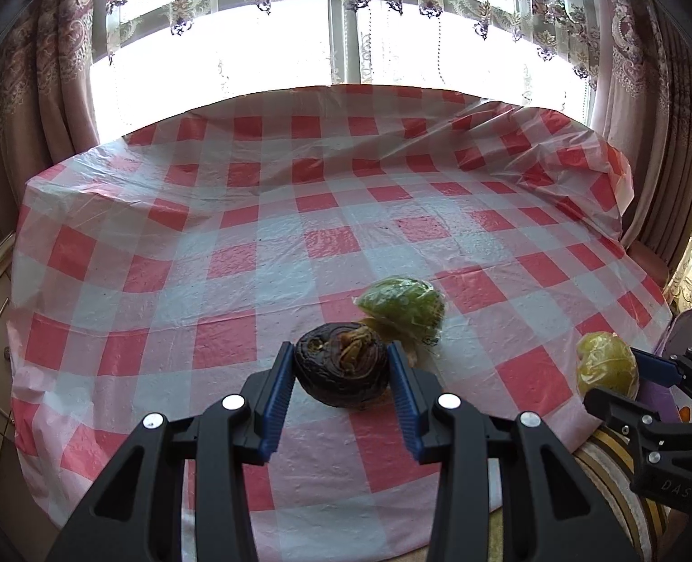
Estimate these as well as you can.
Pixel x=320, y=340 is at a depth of 114mm.
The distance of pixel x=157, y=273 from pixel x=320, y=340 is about 275mm.
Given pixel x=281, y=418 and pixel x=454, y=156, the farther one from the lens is pixel x=454, y=156.
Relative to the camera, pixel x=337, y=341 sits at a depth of 111mm.
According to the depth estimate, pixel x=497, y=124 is 454mm from the camera.
